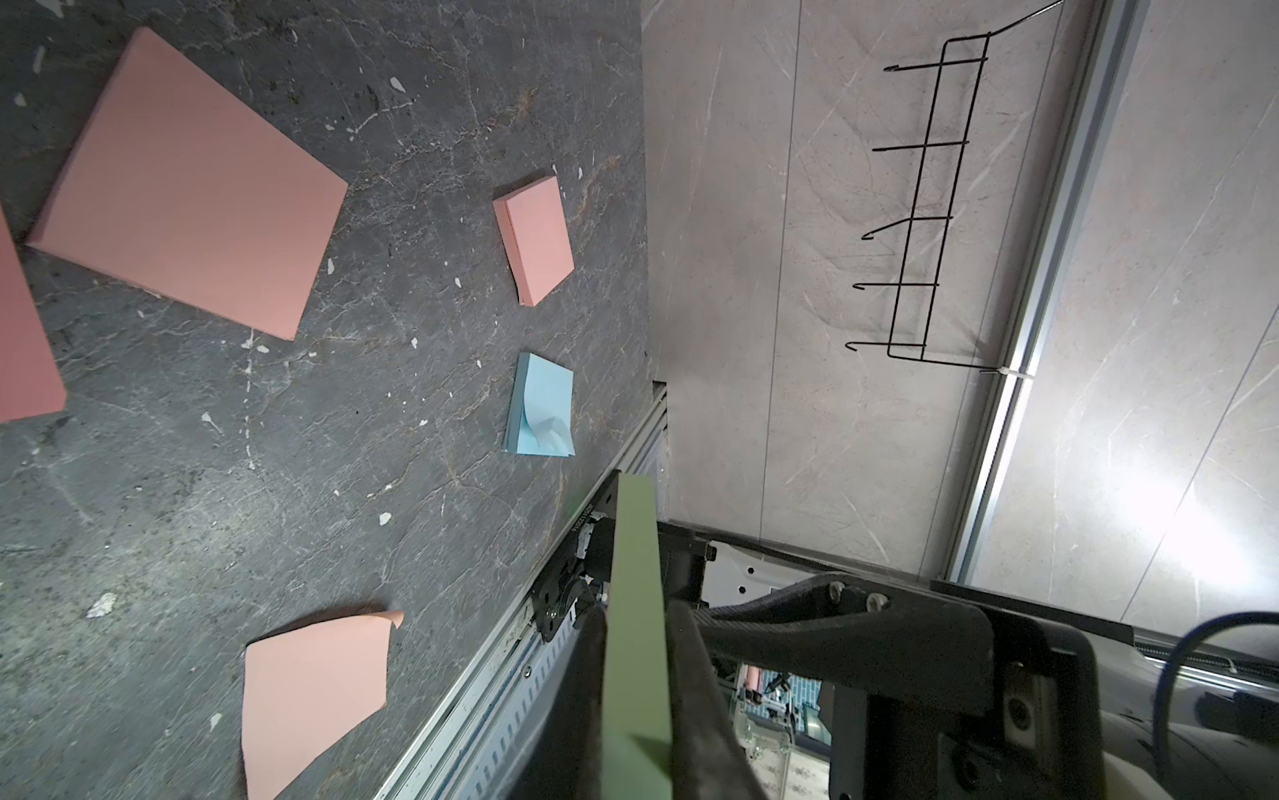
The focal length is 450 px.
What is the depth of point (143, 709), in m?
0.167
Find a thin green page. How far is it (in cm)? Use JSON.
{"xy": [637, 693], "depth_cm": 6.5}
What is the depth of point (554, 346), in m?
0.418
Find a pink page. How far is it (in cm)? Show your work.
Location: (193, 204)
Opposite edges: (159, 292), (249, 108)
Size in the image = √((249 - 159)² + (292 - 108)²) = 205 px
Real size ≈ 7.6 cm
Depth = focal length × real size / size in the image = 450 × 7.6 / 205 = 16.7 cm
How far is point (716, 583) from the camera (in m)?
0.426
